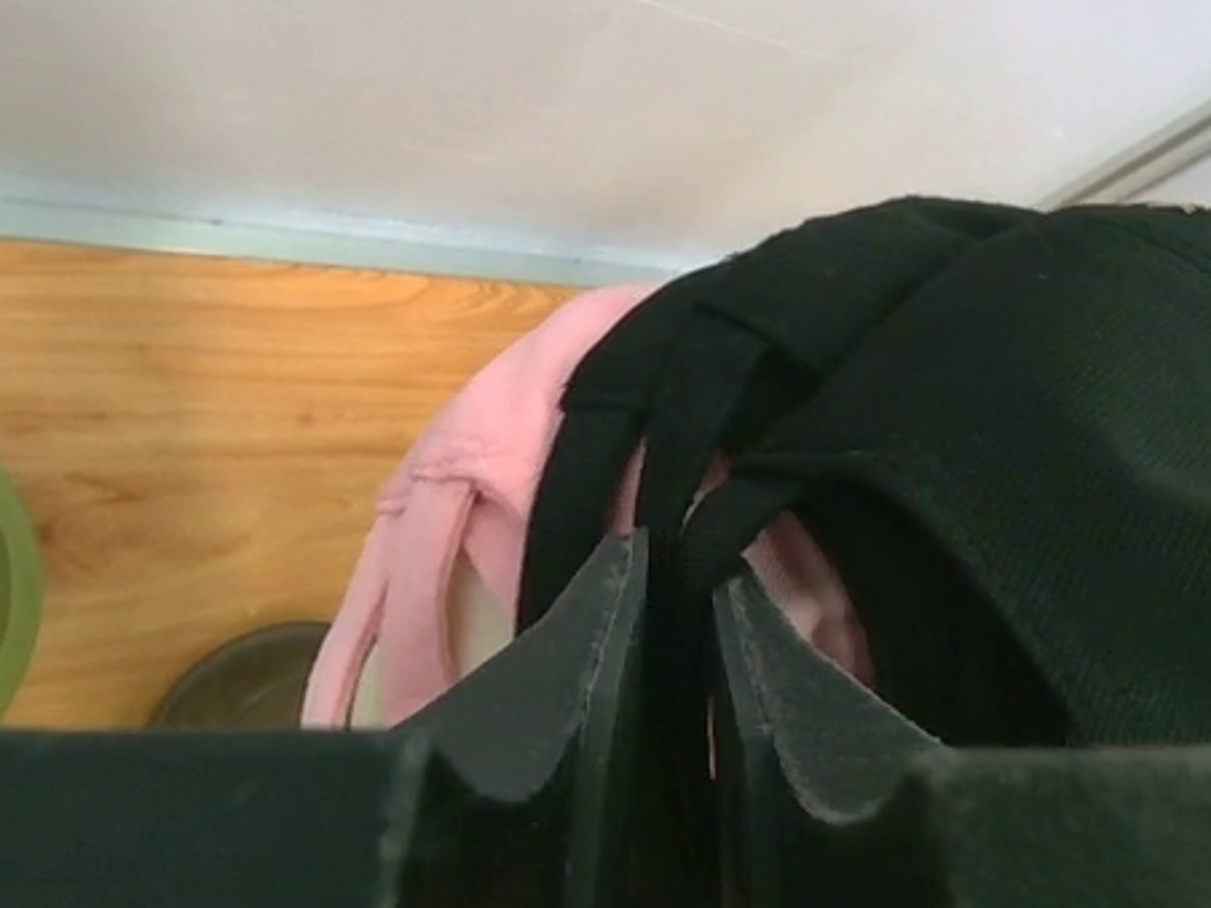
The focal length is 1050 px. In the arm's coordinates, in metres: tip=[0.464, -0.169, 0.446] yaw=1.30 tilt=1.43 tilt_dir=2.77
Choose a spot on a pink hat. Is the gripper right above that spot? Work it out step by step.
Pink hat: pixel (432, 593)
Spot straight below the gripper: (673, 565)
Gap right in the image: about -0.016 m
Gap up in the image: about 0.007 m (as if seen from straight overhead; perspective puts the point's pixel below the landing spot)
Image right, in the arm's axes = (cos(yaw), sin(yaw)) = (cos(1.30), sin(1.30)) = (0.267, 0.964)
Image up, in the arm's axes = (-sin(yaw), cos(yaw)) = (-0.964, 0.267)
Move = gap right * image right + gap up * image up = -0.016 * (0.267, 0.964) + 0.007 * (-0.964, 0.267) = (-0.011, -0.014) m
Target = tip + move = (0.464, -0.169) + (-0.011, -0.014) = (0.453, -0.183) m
Distance to move = sqrt((-0.011)^2 + (-0.014)^2) = 0.018 m
Lined up (within 0.02 m)? 0.018 < 0.02, so yes
